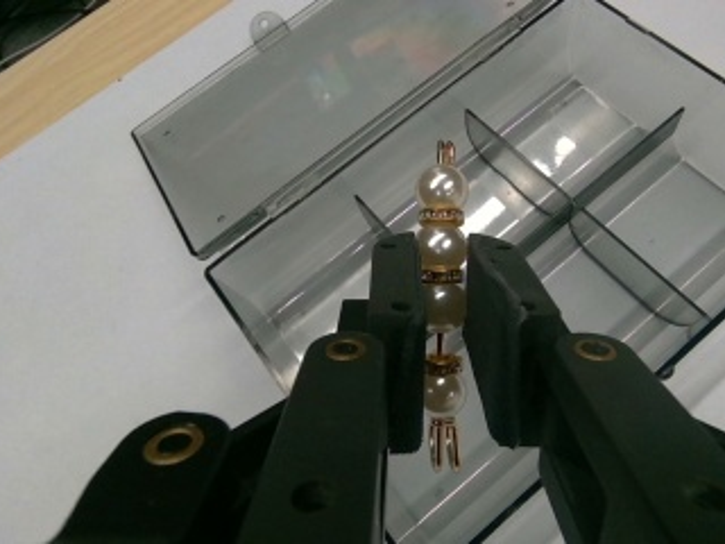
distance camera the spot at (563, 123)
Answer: About 21.6 cm
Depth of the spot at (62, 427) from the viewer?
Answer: About 22.0 cm
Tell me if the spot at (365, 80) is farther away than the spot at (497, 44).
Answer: Yep
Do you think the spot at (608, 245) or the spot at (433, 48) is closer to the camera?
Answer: The spot at (608, 245)
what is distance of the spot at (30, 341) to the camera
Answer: About 23.9 cm
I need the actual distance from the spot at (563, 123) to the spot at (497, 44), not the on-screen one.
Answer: About 5.2 cm
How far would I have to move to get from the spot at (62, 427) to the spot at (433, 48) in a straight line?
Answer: About 24.2 cm
